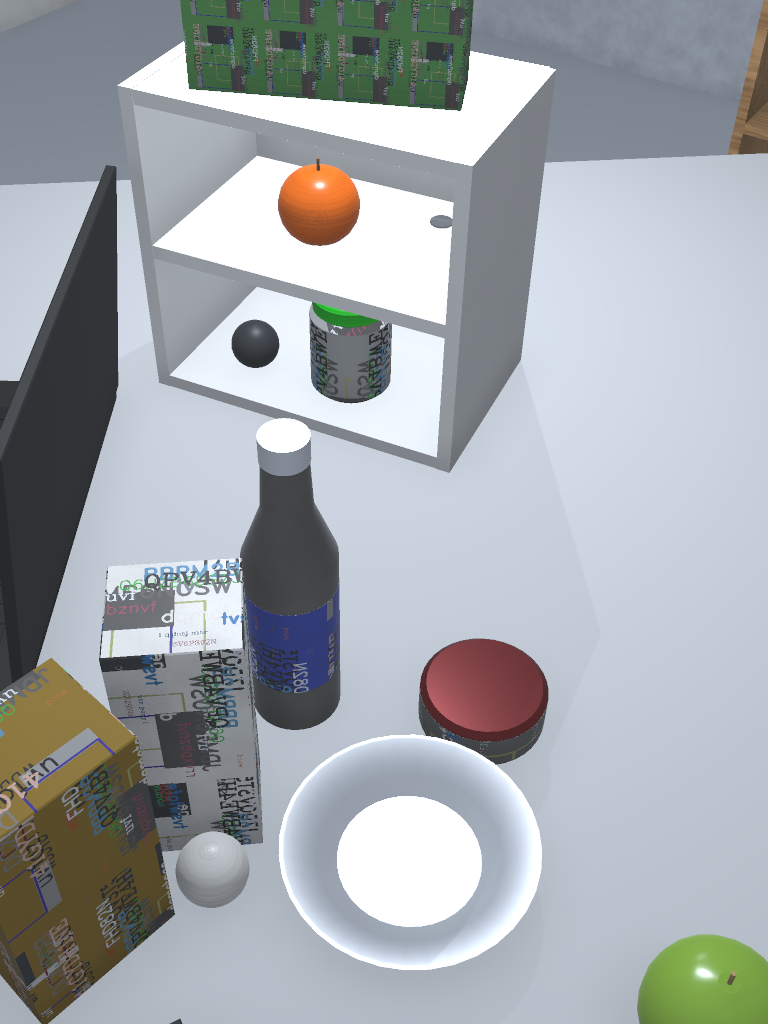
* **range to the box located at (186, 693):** 62 cm
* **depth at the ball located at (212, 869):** 67 cm
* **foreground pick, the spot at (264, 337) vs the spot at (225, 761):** The spot at (225, 761)
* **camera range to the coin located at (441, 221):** 99 cm
